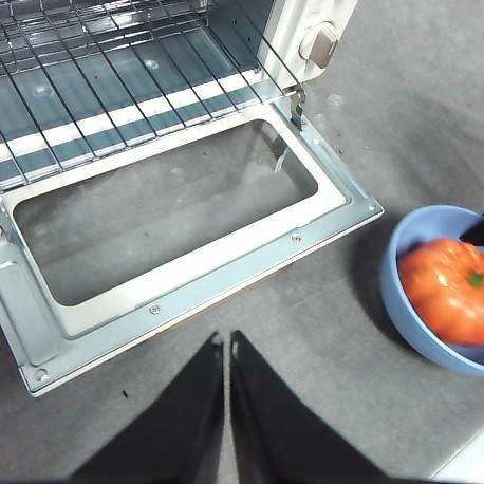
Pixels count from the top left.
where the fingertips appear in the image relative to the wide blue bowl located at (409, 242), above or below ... below
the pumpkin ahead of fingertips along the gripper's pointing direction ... 22cm
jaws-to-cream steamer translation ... 7cm right, 10cm up, 34cm forward
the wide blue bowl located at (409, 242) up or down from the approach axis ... down
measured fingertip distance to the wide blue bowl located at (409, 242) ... 33cm
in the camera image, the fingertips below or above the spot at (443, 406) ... above
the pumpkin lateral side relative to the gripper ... right
